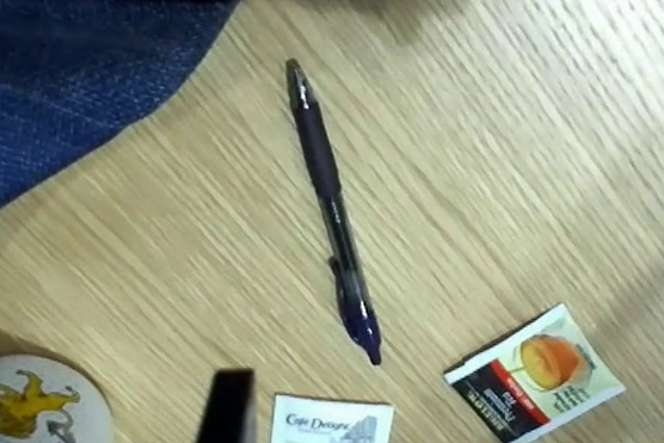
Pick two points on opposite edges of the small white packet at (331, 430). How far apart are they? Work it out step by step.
True span: about 5.7 cm
Edge pixels: (272, 424), (389, 436)
Apparent span = sqrt((389 - 272)^2 + (436 - 424)^2) = 118 px
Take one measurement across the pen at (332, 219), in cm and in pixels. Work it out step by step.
True span: about 13.6 cm
Edge pixels: (290, 59), (369, 358)
Apparent span = sqrt((369 - 290)^2 + (358 - 59)^2) = 309 px
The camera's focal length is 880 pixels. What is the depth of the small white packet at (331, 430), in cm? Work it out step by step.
Distance from the camera = focal length * true span / apparent span = 880 * 5.7 / 118 = 42.5 cm
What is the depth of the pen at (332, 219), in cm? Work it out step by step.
Distance from the camera = focal length * true span / apparent span = 880 * 13.6 / 309 = 38.7 cm
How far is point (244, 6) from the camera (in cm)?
33.2
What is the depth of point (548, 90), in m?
0.34
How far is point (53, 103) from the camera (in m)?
0.34
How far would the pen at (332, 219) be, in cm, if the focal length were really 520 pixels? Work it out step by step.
Distance from the camera = focal length * true span / apparent span = 520 * 13.6 / 309 = 22.9 cm
